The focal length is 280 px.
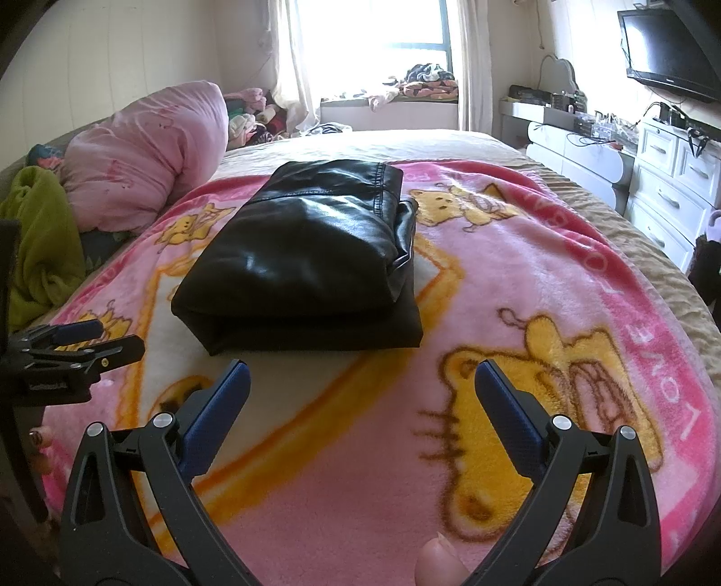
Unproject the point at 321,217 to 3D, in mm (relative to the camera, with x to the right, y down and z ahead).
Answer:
(-31, -57, 219)

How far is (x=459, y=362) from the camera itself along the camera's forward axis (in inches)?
8.16

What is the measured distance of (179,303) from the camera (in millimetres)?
209

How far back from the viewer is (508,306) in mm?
245

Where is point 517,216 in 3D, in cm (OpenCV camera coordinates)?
(24.7, -11.2, 37.8)

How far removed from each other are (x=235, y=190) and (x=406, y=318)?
27.30 inches

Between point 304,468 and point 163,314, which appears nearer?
point 304,468

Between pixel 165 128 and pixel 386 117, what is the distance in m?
2.36

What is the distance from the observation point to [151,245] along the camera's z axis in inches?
19.58

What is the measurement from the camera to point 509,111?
76.89 inches

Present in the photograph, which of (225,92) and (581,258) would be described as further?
(225,92)

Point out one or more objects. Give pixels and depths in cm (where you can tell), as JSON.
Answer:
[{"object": "black jacket", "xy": [307, 253], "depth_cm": 20.1}, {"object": "green cloth", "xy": [33, 242]}]

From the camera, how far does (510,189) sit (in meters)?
0.45

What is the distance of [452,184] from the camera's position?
0.54 meters

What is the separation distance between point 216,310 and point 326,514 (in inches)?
6.77

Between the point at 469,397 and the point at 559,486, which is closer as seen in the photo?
the point at 559,486

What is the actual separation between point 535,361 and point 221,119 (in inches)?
41.99

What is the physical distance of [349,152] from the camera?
0.97 meters
